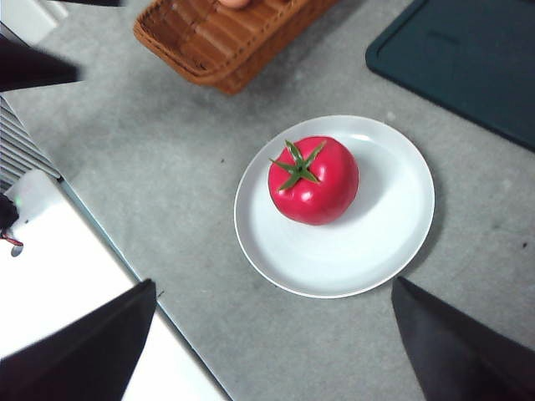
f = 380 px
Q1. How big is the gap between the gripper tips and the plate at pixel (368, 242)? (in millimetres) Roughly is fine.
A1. Distance is 229 mm.

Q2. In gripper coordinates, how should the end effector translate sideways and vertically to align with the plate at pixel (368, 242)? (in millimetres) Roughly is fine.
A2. You'd move 83 mm right and 86 mm down.

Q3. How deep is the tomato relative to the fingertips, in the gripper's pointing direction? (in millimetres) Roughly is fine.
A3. About 189 mm along the axis.

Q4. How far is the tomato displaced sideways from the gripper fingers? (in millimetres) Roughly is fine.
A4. 32 mm right, more or less.

